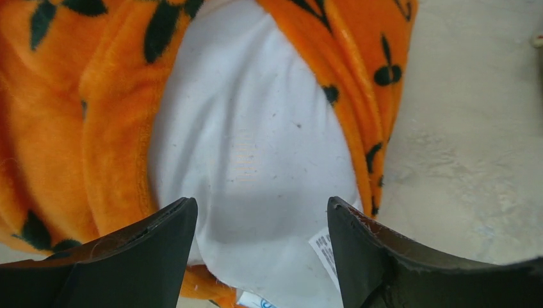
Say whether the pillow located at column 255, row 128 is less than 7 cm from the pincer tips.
Yes

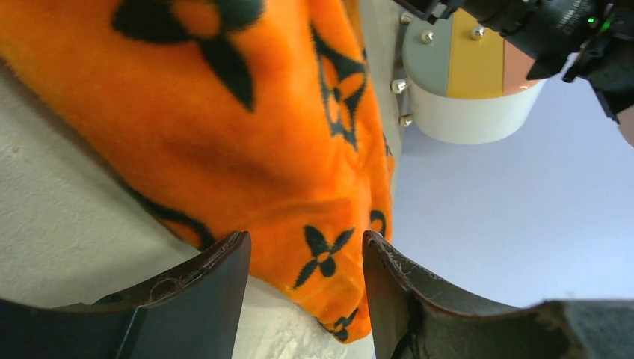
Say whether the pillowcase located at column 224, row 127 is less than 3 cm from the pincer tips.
No

